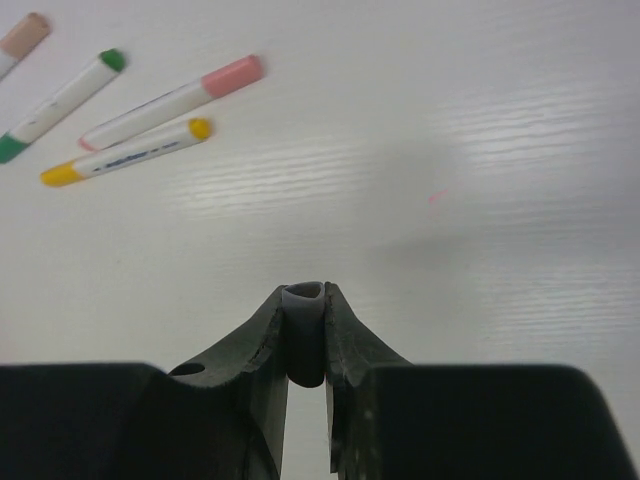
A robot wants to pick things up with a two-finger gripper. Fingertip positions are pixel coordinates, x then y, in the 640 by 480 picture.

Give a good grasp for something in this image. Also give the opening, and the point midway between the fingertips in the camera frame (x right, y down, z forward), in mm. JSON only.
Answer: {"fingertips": [[131, 86], [162, 180]], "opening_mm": 56, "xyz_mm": [-103, -64, 230]}

